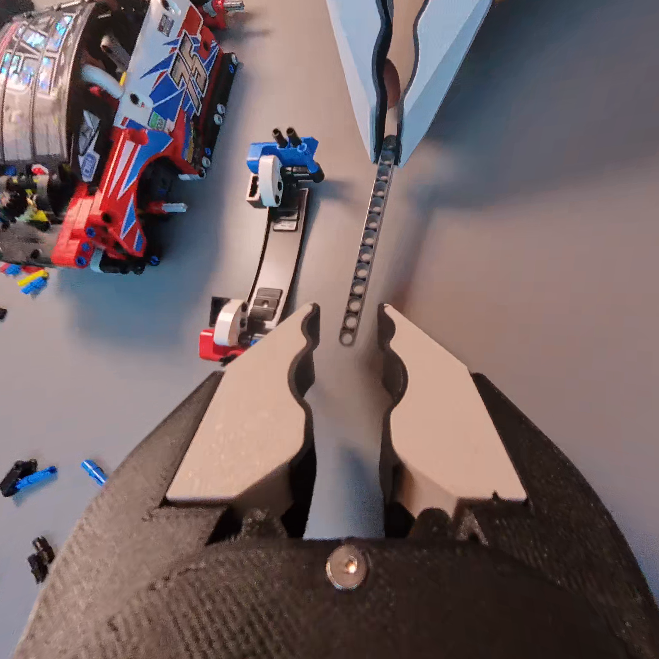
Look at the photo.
What's the range from the camera to the spot at column 29, row 154? 18.4 cm
Determine whether the spot at column 554, row 376 or the spot at column 446, row 118 is closer to the camera. the spot at column 554, row 376
Where along the depth axis is the spot at column 298, row 14, counting from the camera? 23.6 cm
Next, the distance between the spot at column 595, row 370 and the spot at column 446, row 118. 14.7 cm
Need depth of the spot at column 585, row 335 from the camera. 13.4 cm
Let me know the depth of the spot at column 595, row 370. 13.0 cm
